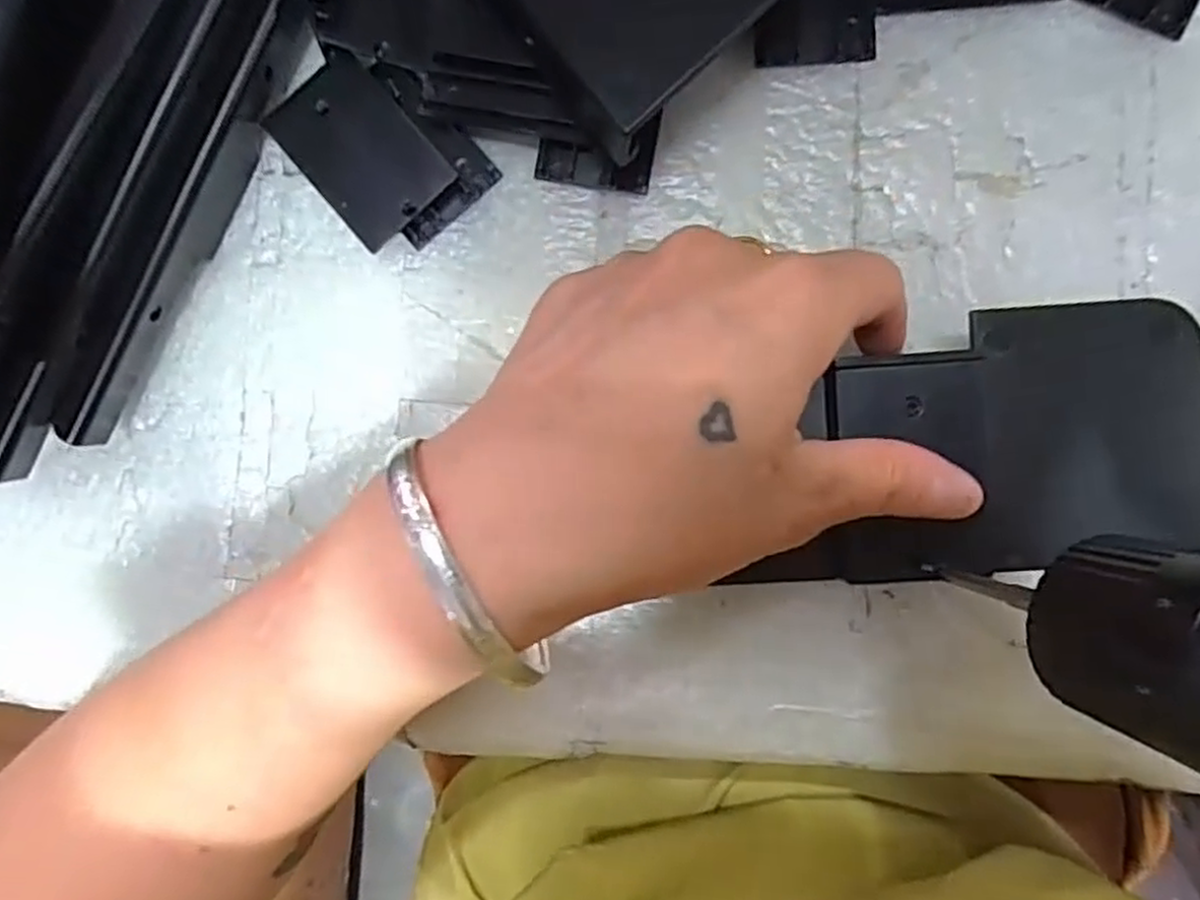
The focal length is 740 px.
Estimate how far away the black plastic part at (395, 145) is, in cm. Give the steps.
Opposite edges: (315, 73), (451, 223)
Real size ~ 6.3 cm
Apparent size = sqrt((451 - 315)**2 + (223 - 73)**2) = 202 px
Depth = focal length * real size / apparent size = 740 * 6.3 / 202 = 23.1 cm
